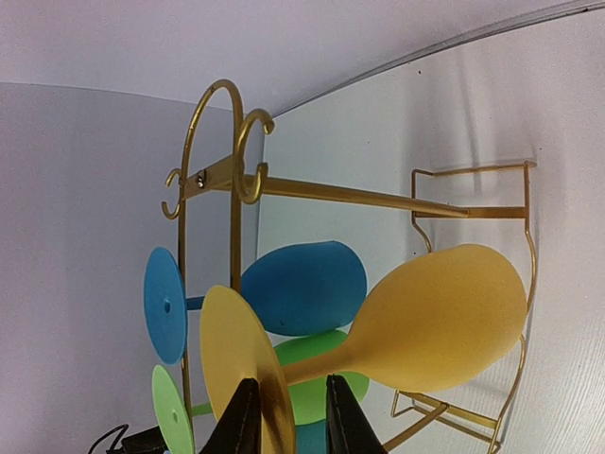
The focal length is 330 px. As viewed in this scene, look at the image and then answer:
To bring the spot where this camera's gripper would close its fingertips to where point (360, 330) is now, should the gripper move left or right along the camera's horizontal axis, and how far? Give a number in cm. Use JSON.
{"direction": "right", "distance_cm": 2.8}

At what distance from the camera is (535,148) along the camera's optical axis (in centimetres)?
28.9

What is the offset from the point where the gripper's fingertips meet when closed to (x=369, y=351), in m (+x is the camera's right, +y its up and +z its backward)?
(0.031, 0.001, -0.033)

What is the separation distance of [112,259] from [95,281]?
0.06 meters

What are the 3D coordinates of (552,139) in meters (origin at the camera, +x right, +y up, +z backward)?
(0.281, 0.096, -0.270)

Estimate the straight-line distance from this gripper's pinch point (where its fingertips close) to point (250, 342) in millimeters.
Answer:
22

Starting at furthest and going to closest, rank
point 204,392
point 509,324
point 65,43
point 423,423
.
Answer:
point 204,392
point 65,43
point 423,423
point 509,324

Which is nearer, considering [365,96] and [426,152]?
[426,152]

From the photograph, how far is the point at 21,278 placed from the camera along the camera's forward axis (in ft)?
1.75

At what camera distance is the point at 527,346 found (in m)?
0.28

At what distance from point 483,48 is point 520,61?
0.193ft

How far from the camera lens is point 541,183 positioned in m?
0.28

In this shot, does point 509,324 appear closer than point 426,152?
Yes

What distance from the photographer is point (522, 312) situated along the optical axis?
148 millimetres

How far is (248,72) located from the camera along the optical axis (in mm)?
570

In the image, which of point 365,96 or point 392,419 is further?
point 365,96

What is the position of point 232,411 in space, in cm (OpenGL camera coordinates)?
(-1.6, -4.7, -7.2)

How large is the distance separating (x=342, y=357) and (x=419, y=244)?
0.34m

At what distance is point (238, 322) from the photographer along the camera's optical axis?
0.10 metres

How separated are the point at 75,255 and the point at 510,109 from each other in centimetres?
82.6

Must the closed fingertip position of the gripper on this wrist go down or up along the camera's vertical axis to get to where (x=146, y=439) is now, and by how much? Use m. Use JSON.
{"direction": "down", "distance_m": 0.206}

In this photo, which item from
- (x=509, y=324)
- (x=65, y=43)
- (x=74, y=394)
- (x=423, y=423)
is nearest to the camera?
(x=509, y=324)

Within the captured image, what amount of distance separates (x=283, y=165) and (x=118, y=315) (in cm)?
52.4

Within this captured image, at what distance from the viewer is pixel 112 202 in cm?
65.0

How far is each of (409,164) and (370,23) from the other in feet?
0.70

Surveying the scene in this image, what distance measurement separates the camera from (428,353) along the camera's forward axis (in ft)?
0.41

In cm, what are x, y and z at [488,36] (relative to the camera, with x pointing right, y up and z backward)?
(25.4, 25.2, -32.6)
